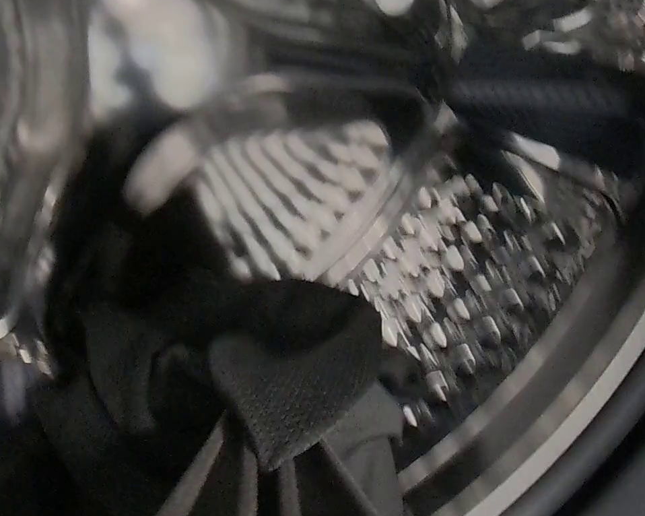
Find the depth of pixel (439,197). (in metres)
0.317 metres from the camera.
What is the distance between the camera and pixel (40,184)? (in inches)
Roughly 6.3 inches.
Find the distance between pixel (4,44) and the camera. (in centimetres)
Estimated at 11.5 centimetres.
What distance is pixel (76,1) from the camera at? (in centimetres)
12.1 centimetres.
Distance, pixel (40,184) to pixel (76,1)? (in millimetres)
About 107 millimetres apart.
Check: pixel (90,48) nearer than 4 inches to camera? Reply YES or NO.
NO
